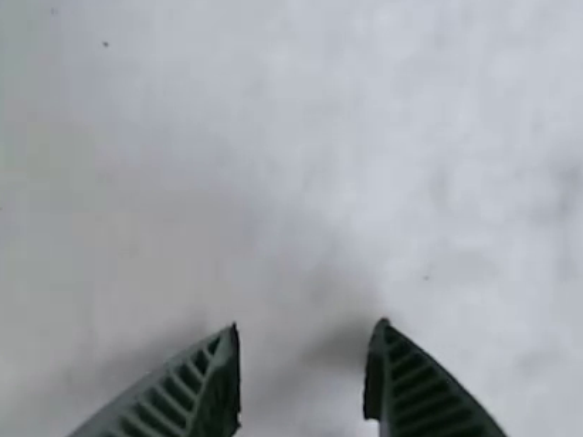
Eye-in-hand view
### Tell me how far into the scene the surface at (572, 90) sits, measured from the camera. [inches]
4.9 in.

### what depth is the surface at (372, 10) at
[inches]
5.0 in.

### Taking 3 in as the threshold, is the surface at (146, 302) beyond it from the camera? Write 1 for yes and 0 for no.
1

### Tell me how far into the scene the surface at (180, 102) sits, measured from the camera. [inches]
5.1 in.

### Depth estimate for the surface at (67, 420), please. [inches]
5.2 in.

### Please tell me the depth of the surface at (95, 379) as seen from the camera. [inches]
5.2 in.

